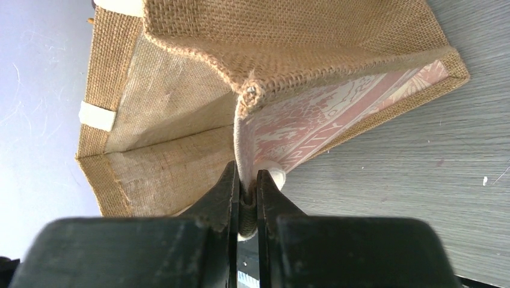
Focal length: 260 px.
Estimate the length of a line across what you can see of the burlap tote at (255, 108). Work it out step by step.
Real size ≈ 32.3 cm
Edges: (82, 108), (413, 108)
Size in the image = 413 − 82 = 331 px
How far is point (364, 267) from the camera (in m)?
0.030
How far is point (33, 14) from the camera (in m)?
0.674
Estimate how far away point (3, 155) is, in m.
0.620
